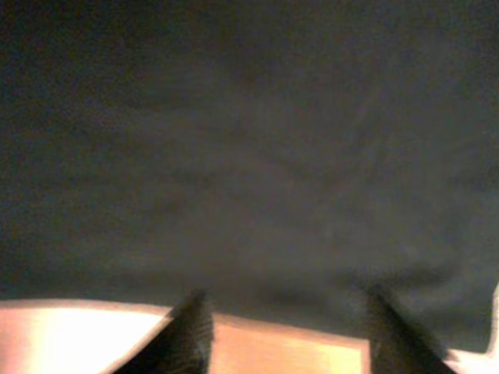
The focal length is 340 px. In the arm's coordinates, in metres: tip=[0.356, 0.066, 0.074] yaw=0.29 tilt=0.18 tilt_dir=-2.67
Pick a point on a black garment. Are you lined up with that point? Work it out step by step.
Black garment: at (271, 152)
Going straight down, the gripper lands at: (308, 179)
Gap right in the picture ~ -0.018 m
Gap up in the picture ~ 0.014 m
Picture right, in the arm's axes = (cos(yaw), sin(yaw)) = (cos(0.29), sin(0.29)) = (0.958, 0.286)
Picture up, in the arm's axes = (-sin(yaw), cos(yaw)) = (-0.286, 0.958)
Move = gap right * picture right + gap up * picture up = -0.018 * (0.958, 0.286) + 0.014 * (-0.286, 0.958) = (-0.021, 0.008) m
Target = tip + move = (0.356, 0.066) + (-0.021, 0.008) = (0.335, 0.074) m
Distance to move = sqrt((-0.021)**2 + 0.008**2) = 0.022 m
Lined up (within 0.02 m)? 0.022 >= 0.02, so no
